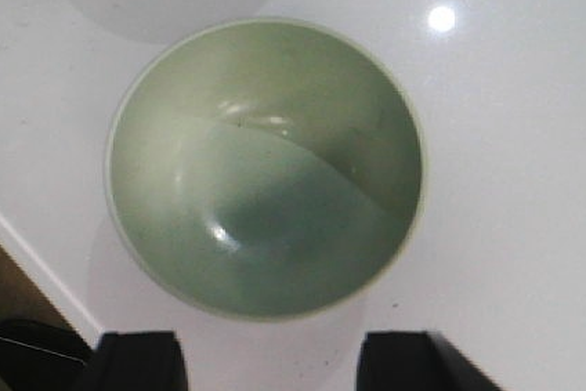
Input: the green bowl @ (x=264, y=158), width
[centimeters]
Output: It measures about 12.6 cm.
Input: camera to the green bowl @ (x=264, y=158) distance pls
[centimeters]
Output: It's about 32.4 cm away.
